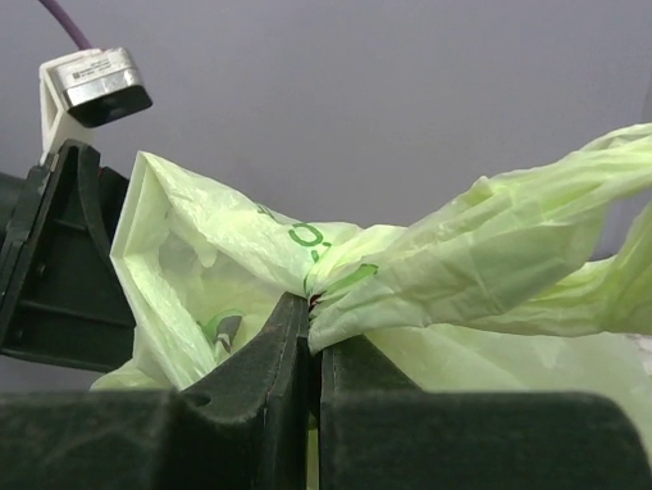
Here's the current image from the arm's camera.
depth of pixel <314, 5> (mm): 547
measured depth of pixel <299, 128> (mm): 622
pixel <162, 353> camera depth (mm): 141
